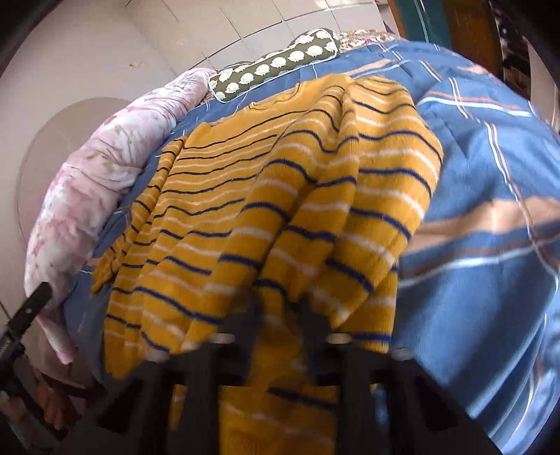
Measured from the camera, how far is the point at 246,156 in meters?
0.269

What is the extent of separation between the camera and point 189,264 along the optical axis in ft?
0.596

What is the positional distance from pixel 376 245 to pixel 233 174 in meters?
0.196

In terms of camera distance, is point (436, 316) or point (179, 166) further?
point (179, 166)

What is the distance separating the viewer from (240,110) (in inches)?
16.36

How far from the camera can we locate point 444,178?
0.129 metres

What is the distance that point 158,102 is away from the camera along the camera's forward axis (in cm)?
58.9

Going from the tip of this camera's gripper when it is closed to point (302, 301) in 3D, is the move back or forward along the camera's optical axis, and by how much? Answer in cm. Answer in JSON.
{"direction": "back", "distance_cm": 2.0}

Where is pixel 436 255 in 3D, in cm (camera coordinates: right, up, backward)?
(9.9, -0.9, -10.6)

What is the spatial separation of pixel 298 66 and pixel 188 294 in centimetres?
61.0

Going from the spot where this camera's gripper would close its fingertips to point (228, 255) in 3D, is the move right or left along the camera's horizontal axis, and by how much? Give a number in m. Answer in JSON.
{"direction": "left", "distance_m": 0.032}

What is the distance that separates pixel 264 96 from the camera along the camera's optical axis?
1.414ft

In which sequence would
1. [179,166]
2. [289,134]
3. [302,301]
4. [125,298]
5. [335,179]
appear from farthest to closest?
1. [179,166]
2. [125,298]
3. [289,134]
4. [335,179]
5. [302,301]

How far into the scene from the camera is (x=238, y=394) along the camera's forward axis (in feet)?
0.347

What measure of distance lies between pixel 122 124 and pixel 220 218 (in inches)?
24.46

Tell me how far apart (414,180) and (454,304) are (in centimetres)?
8.5

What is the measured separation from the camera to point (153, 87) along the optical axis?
1416 millimetres

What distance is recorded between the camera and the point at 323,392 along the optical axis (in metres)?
0.097

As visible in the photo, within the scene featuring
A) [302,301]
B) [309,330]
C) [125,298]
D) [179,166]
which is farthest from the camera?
[179,166]

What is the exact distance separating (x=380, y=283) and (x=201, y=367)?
0.103m

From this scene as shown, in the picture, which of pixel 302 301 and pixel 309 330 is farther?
pixel 302 301

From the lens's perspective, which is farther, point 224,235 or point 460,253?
point 224,235

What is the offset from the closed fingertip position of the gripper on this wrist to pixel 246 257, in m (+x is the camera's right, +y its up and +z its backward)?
(-0.020, 0.026, -0.004)

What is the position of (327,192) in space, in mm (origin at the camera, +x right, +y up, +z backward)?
(36, 33, -144)

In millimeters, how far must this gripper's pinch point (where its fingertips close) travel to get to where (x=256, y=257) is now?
30

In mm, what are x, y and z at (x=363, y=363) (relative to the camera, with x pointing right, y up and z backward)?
(30, -42, -61)

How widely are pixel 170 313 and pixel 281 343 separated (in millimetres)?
96
